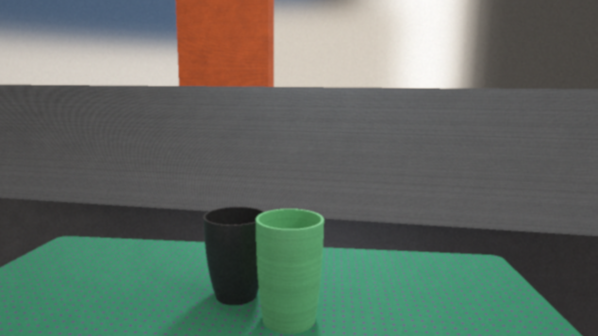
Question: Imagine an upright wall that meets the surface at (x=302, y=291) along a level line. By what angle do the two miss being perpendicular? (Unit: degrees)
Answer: 86

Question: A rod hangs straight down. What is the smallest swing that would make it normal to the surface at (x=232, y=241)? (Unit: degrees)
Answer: 88

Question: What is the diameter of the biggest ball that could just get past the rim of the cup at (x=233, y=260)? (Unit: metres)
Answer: 0.060

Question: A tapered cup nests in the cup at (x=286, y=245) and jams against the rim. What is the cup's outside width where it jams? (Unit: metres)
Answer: 0.057

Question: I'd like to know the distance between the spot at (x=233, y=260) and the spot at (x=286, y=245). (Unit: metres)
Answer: 0.075

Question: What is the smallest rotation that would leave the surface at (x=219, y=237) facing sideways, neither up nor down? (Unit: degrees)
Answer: 1

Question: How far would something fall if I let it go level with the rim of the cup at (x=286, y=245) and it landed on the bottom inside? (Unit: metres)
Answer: 0.095

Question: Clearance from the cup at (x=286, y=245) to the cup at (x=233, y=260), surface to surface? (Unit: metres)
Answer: 0.009

